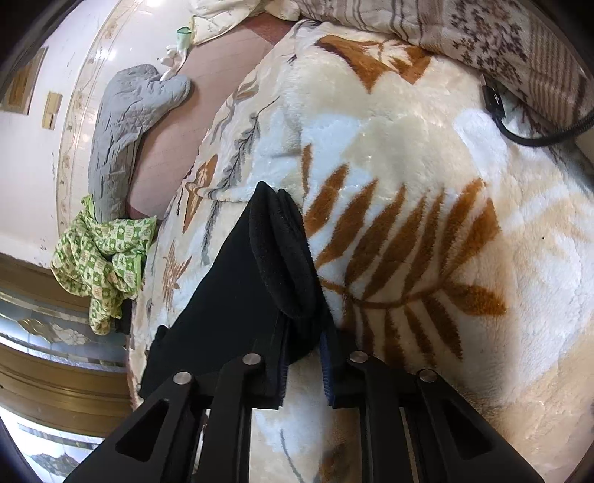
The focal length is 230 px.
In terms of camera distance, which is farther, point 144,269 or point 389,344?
point 144,269

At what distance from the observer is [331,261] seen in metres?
0.115

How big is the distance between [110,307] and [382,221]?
90.1 cm

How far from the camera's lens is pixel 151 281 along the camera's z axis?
50.6 cm

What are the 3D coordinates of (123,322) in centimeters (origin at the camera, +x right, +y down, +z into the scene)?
(-76.1, 28.1, 72.2)

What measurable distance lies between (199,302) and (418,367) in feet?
0.644

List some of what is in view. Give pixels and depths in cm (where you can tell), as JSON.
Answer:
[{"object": "black cable", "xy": [493, 103]}, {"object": "pants", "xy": [274, 260], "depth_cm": 12.0}, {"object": "striped patterned pillow", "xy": [463, 33]}]

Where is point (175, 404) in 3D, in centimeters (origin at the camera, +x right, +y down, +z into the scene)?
(-3.9, 4.5, 5.1)

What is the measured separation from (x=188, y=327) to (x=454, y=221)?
244 mm

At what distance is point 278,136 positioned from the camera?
0.615ft

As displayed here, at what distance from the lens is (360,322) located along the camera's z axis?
0.340 ft

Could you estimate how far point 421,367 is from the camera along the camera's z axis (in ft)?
0.251

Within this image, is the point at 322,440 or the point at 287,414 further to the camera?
the point at 287,414

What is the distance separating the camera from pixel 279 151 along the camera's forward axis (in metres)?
0.185

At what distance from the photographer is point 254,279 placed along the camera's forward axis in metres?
0.160

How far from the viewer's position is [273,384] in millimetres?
67

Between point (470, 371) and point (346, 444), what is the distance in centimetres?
7.6

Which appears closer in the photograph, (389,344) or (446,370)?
(446,370)
